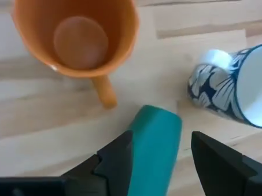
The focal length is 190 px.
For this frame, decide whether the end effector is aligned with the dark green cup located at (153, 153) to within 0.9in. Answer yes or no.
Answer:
no
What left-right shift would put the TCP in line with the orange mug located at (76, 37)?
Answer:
left: 9.2cm
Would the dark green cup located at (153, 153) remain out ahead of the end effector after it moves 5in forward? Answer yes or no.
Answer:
no
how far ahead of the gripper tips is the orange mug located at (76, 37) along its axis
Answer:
13.4cm
